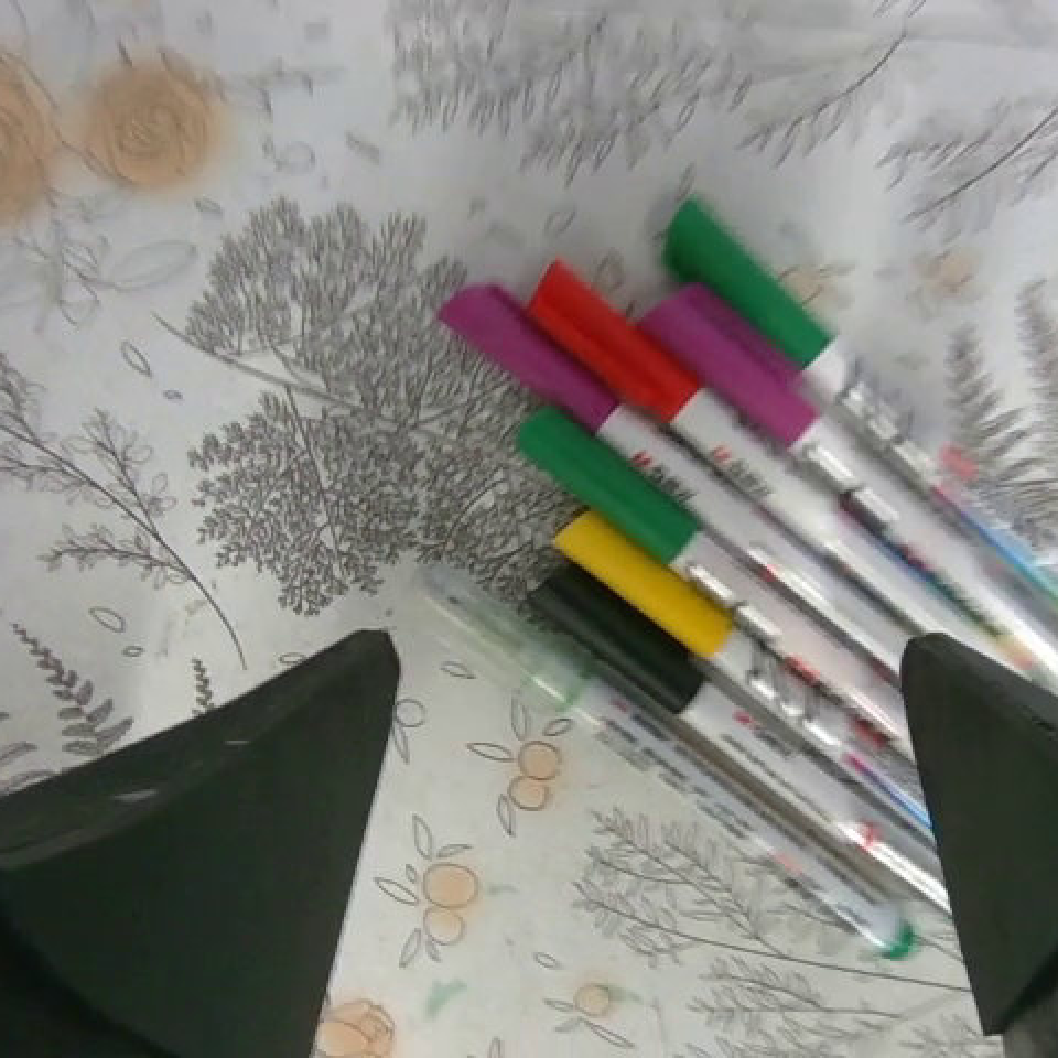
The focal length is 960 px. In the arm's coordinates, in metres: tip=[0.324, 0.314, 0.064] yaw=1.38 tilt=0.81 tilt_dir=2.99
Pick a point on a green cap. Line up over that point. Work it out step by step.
Green cap: pixel (704, 254)
Spot straight below the gripper: (661, 609)
Offset right in the picture ≈ 0.009 m
Offset up in the picture ≈ 0.074 m
Picture right, in the arm's axes = (cos(yaw), sin(yaw)) = (cos(1.38), sin(1.38)) = (0.190, 0.982)
Picture up, in the arm's axes = (-sin(yaw), cos(yaw)) = (-0.982, 0.190)
Move = offset right × picture right + offset up × picture up = 0.009 × (0.190, 0.982) + 0.074 × (-0.982, 0.190) = (-0.071, 0.023) m
New position = tip + move = (0.324, 0.314) + (-0.071, 0.023) = (0.253, 0.337) m
Distance to move = √((-0.071)² + 0.023²) = 0.075 m
Lined up before moving (within 0.02 m)? 0.075 ≥ 0.02, so no
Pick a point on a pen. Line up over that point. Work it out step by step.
Pen: pixel (543, 660)
Spot straight below the gripper: (661, 609)
Offset right in the picture ≈ -0.026 m
Offset up in the picture ≈ -0.011 m
Picture right, in the arm's axes = (cos(yaw), sin(yaw)) = (cos(1.38), sin(1.38)) = (0.190, 0.982)
Picture up, in the arm's axes = (-sin(yaw), cos(yaw)) = (-0.982, 0.190)
Move = offset right × picture right + offset up × picture up = -0.026 × (0.190, 0.982) + (-0.011) × (-0.982, 0.190) = (0.006, -0.028) m
New position = tip + move = (0.324, 0.314) + (0.006, -0.028) = (0.330, 0.286) m
Distance to move = √(0.006² + (-0.028)²) = 0.029 m
Lined up before moving (within 0.02 m)? 0.029 ≥ 0.02, so no
